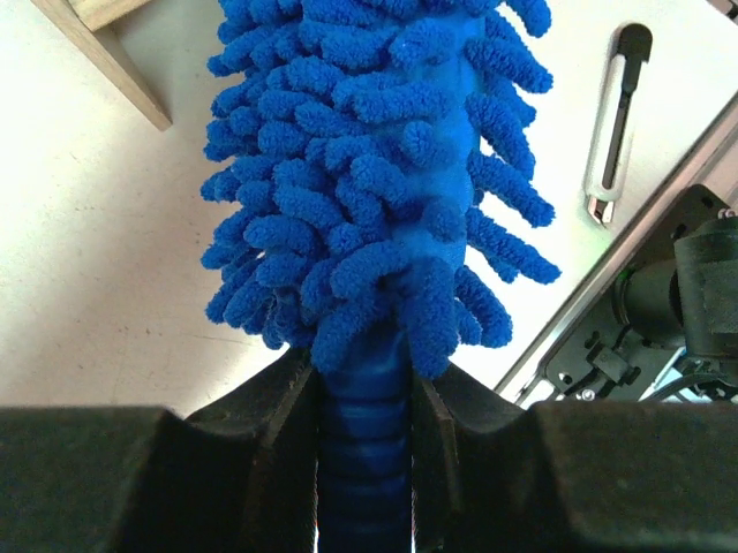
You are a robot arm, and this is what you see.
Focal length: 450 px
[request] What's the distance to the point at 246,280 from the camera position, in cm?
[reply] The point at 246,280 sits about 12 cm away.
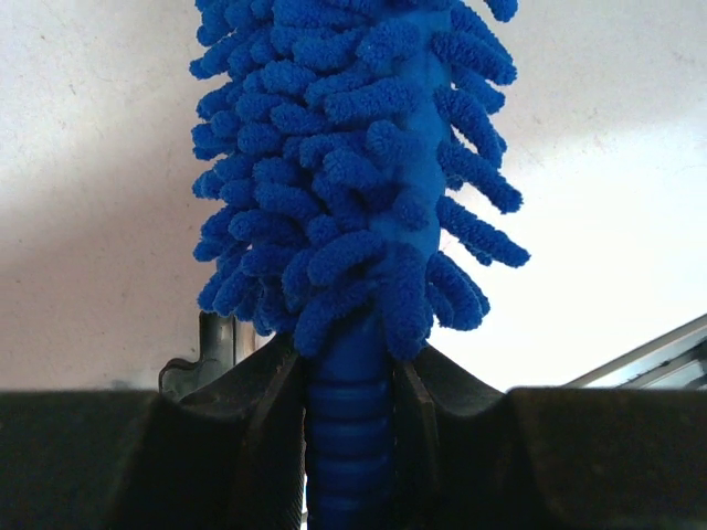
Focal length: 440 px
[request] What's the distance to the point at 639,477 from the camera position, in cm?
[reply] The point at 639,477 sits about 3 cm away.
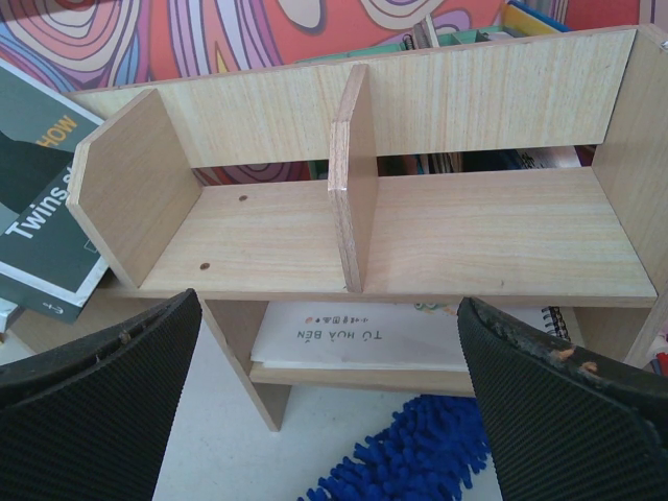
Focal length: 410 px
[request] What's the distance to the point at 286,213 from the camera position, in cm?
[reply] The point at 286,213 sits about 38 cm away.
